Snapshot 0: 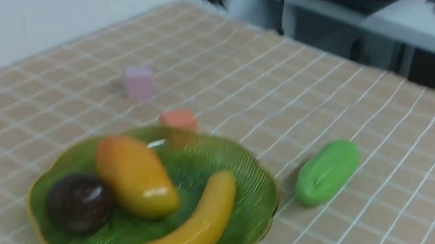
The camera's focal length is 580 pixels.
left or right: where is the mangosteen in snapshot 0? left
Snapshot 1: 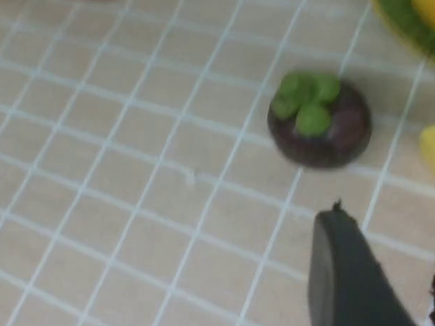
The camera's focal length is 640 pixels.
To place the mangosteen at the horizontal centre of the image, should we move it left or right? left
